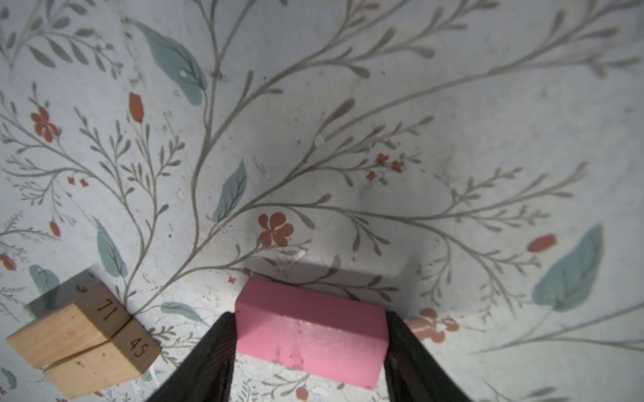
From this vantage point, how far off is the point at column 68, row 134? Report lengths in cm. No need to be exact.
10 cm
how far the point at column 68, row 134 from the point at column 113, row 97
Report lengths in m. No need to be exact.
0.03 m
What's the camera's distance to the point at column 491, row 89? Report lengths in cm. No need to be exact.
7 cm
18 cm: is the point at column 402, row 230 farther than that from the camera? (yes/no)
No
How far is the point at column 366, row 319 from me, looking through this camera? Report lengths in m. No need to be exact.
0.09 m
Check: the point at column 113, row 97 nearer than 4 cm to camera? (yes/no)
No
